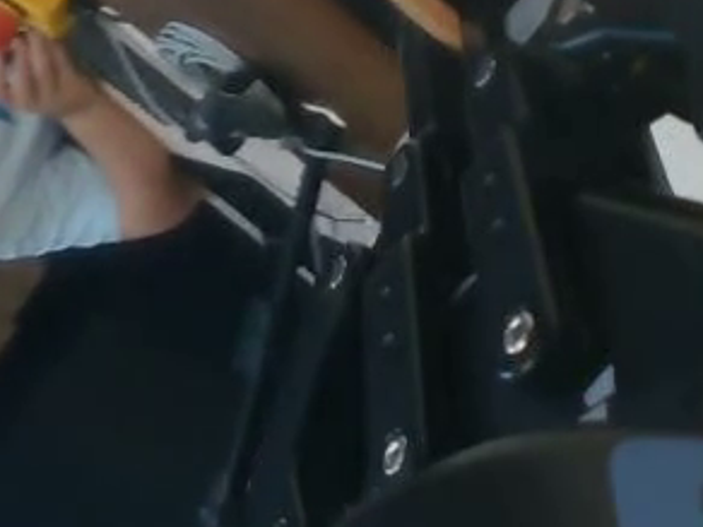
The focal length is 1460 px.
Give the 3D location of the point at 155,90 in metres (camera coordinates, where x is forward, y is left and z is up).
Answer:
(1.462, 0.198, 0.175)

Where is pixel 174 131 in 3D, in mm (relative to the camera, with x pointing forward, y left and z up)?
(1727, 210, 157)

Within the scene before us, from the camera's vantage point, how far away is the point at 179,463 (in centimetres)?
267.9

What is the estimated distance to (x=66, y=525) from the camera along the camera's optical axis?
9.564ft

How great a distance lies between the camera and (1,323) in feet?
11.587

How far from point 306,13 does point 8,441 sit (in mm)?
2631

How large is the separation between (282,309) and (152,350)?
1895mm

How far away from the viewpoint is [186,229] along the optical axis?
1953 mm

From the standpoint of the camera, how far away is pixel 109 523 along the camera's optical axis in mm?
2767

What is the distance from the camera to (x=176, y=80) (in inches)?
57.63

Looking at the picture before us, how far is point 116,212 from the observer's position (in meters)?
1.894

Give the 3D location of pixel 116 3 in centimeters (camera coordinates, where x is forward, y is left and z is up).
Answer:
(126.8, 20.5, 22.7)

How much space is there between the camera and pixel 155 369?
2968 millimetres

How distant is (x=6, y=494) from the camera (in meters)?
3.258
